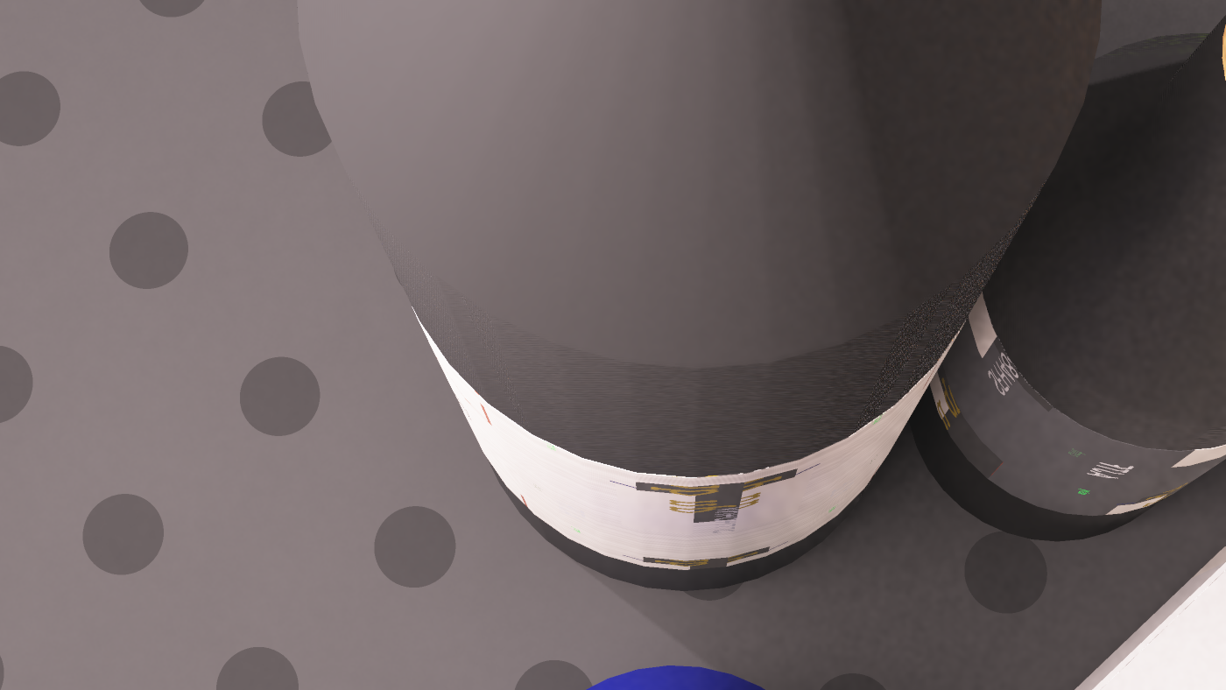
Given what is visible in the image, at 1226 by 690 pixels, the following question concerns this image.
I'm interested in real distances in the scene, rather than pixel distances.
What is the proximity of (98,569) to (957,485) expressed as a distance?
0.176m

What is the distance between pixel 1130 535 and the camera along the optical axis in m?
0.469

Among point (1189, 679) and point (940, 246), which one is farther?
point (1189, 679)

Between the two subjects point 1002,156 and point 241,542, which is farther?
point 241,542

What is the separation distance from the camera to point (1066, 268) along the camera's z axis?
0.325 metres

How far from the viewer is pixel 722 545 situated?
1.299ft

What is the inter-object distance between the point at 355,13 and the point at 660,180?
0.129 feet

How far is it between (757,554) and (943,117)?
0.679 feet

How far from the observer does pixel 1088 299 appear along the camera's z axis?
32.4 cm

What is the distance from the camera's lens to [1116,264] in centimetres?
31.5

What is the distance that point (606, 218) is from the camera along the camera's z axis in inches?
8.90

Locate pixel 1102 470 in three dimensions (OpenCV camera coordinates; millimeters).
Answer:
(81, 21, 382)

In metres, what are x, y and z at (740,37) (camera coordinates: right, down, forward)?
(0.011, -0.028, 0.206)

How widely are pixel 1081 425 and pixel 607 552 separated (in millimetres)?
102

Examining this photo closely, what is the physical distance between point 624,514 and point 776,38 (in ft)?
0.548

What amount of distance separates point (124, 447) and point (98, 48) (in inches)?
3.45

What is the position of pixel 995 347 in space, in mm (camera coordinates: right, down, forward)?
(61, 0, 366)

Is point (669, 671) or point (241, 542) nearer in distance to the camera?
point (669, 671)

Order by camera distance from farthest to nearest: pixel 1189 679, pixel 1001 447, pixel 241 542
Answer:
pixel 241 542 → pixel 1189 679 → pixel 1001 447

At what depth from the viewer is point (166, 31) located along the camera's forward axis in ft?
1.629

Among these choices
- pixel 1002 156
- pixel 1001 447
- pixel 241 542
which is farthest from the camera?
pixel 241 542

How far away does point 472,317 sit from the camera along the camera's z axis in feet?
0.837

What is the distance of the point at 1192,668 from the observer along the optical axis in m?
0.431
